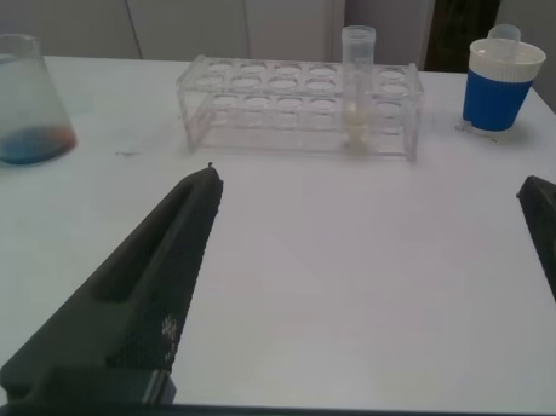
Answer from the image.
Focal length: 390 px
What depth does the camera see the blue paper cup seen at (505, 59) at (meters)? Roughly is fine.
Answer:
Depth: 0.40 m.
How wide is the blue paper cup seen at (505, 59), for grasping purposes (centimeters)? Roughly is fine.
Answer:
Probably around 7 cm.
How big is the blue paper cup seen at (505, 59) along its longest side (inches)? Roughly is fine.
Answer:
Around 4 in, longest side.
